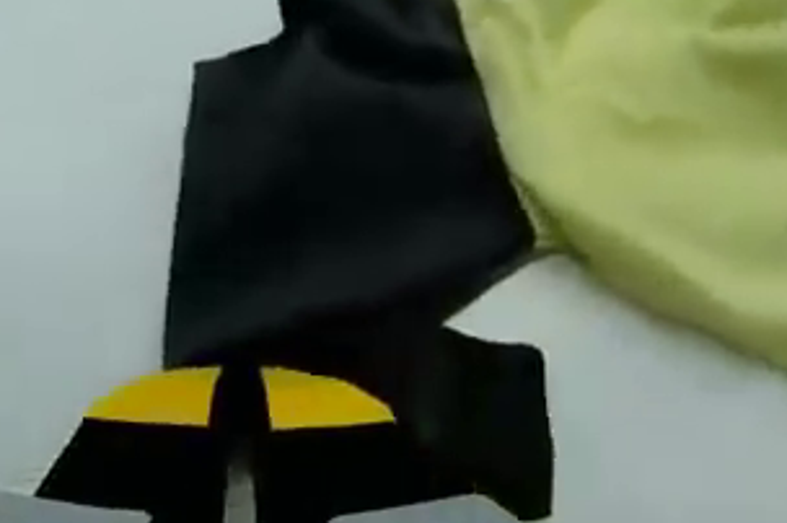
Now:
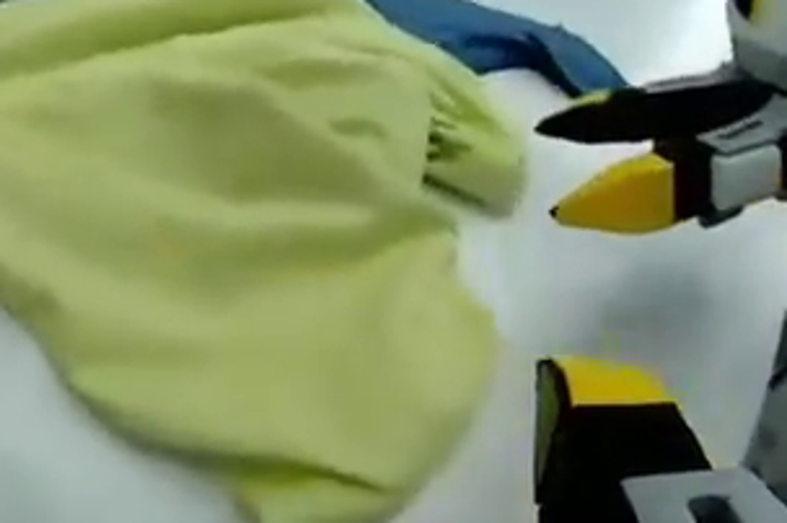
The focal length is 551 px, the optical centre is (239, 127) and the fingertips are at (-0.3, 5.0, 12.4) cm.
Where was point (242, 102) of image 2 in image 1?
[772, 53]
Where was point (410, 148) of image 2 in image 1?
out of view
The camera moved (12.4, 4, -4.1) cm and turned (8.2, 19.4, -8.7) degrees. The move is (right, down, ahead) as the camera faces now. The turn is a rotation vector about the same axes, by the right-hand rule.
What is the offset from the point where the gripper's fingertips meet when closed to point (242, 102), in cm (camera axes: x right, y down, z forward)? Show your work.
In image 1: (772, 53)
Lens distortion: too large to triangulate
Depth ~ 22.2 cm
Right of the camera = (x - centre x) * depth / focal length = (242 - 239) * 22.2 / 551 = 0.1 cm
Down from the camera = (y - centre y) * depth / focal length = (102 - 127) * 22.2 / 551 = -1.0 cm
From the fingertips = (right, down, depth) - fingertips = (0.1, -1.0, 22.2) - (-0.3, 5.0, 12.4) = (0.4, -6.0, 9.8) cm
Between the fingers? no
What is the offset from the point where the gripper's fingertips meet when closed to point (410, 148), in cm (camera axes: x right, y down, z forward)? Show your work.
In image 1: out of view, so can't triangulate
Depth ~ 21.9 cm
Right of the camera ~ 7.0 cm
Down from the camera ~ 0.9 cm
From the fingertips = (right, down, depth) - fingertips = (7.0, 0.9, 21.9) - (-0.3, 5.0, 12.4) = (7.3, -4.1, 9.5) cm
Between the fingers? no
